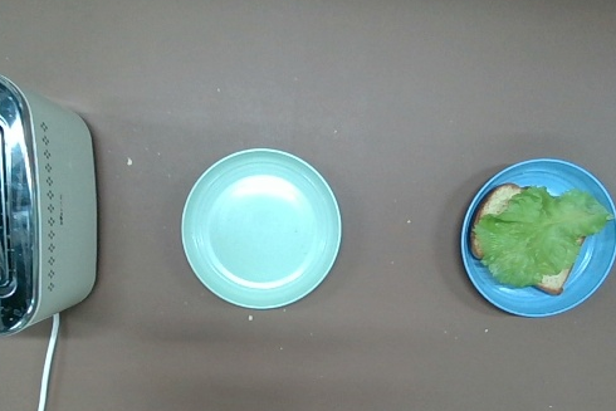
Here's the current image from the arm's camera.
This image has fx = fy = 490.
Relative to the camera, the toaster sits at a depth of 444 mm.
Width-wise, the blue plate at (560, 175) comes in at 191 mm.
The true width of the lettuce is 150 mm.
